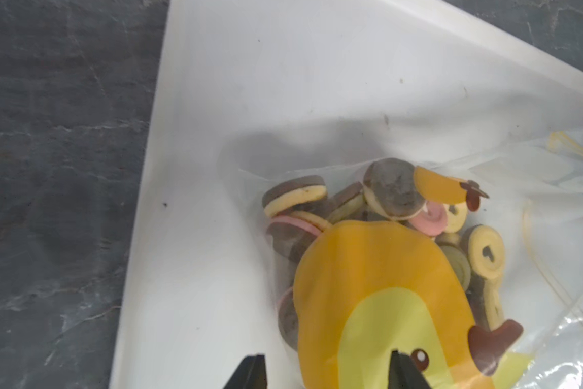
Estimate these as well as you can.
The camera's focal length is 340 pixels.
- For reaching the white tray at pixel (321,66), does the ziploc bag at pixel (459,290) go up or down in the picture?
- Up
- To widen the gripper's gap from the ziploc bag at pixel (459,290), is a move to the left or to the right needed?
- Left
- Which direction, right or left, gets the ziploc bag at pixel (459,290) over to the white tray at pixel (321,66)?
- Left
